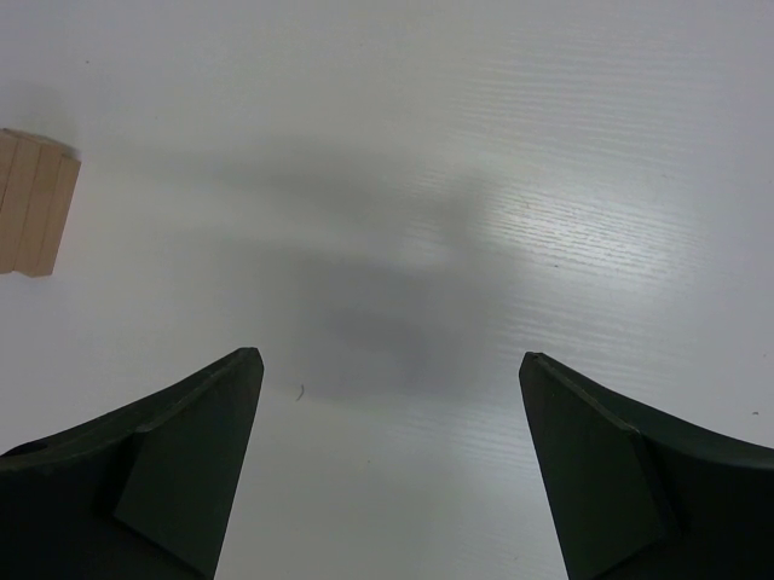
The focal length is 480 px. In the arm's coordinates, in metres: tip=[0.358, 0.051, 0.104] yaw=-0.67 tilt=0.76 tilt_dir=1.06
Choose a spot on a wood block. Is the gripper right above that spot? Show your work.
Wood block: at (15, 206)
Where the gripper would land: (421, 311)
Offset right in the image: about -0.214 m
Offset up in the image: about 0.060 m
Image right, in the arm's axes = (cos(yaw), sin(yaw)) = (cos(-0.67), sin(-0.67)) = (0.784, -0.621)
Image up, in the arm's axes = (-sin(yaw), cos(yaw)) = (0.621, 0.784)
Move = offset right * image right + offset up * image up = -0.214 * (0.784, -0.621) + 0.060 * (0.621, 0.784) = (-0.131, 0.180) m
Target = tip + move = (0.358, 0.051) + (-0.131, 0.180) = (0.227, 0.231) m
Length of the move = sqrt((-0.131)^2 + 0.180^2) = 0.223 m
Lined up (within 0.02 m)? 0.223 >= 0.02, so no
